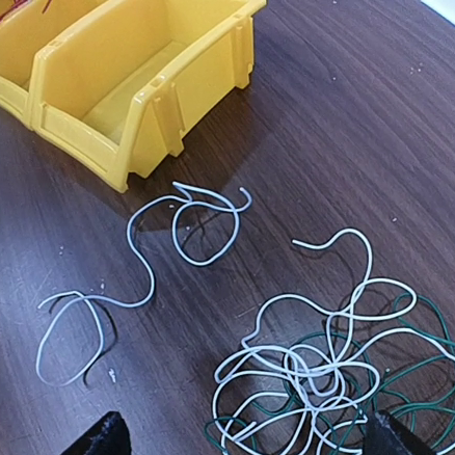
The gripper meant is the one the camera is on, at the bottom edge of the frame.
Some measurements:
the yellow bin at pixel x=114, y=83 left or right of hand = left
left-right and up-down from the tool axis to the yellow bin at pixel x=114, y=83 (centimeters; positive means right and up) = -11.8, 11.0
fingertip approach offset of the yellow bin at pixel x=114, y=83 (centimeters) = 25.8
